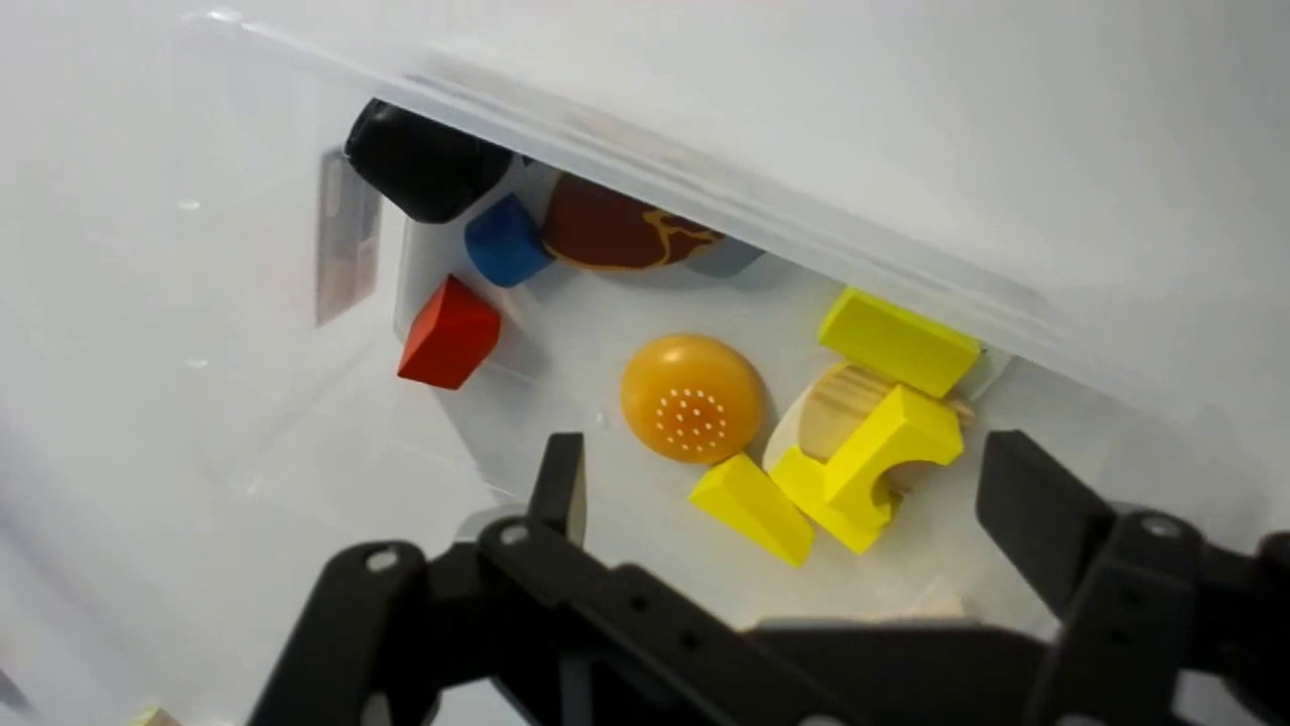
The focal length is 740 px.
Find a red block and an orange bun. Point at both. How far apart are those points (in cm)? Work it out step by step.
Red block: at (452, 333), depth ≈ 34.1 cm
Orange bun: at (690, 398), depth ≈ 35.1 cm
Gap across the image ≈ 11.5 cm
Depth gap = 35.1 - 34.1 = 1.0 cm
Total distance = √(gap across the image² + depth gap²) = √(11.5² + 1.0²) = 11.5 cm
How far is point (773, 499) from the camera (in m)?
0.375
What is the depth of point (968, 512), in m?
0.379
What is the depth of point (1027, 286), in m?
0.312
